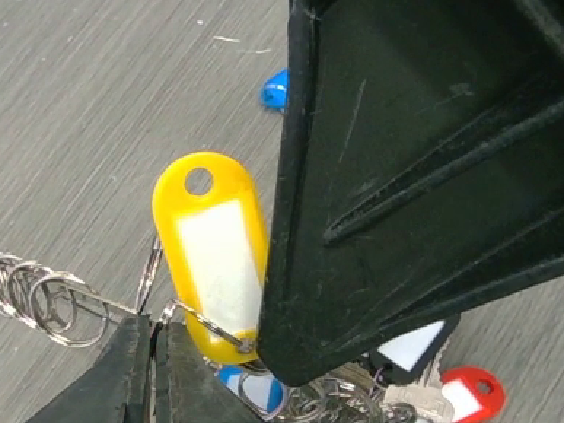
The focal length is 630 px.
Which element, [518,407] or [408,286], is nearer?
[408,286]

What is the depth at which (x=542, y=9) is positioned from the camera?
0.091 metres

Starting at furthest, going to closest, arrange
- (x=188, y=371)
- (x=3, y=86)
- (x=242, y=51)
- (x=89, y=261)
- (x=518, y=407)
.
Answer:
(x=3, y=86)
(x=242, y=51)
(x=89, y=261)
(x=518, y=407)
(x=188, y=371)

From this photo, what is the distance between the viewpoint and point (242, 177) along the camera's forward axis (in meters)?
0.132

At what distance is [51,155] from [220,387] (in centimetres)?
30.0

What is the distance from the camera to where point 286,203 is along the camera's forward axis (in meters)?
0.118

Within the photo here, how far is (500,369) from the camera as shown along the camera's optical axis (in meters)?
0.259

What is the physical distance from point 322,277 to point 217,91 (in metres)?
0.250

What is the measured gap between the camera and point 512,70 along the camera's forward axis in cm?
10.5

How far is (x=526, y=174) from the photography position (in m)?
0.110

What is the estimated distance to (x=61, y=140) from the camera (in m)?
0.365

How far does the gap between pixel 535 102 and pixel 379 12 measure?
27 millimetres

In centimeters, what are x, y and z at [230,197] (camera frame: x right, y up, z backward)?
(-1.1, 0.3, -13.0)

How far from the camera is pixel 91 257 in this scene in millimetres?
321

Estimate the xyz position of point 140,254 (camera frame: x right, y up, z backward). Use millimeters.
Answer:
(-73, -22, -316)

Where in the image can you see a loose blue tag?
(274,89)

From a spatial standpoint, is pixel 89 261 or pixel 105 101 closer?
pixel 89 261

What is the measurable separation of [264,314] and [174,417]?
0.050m
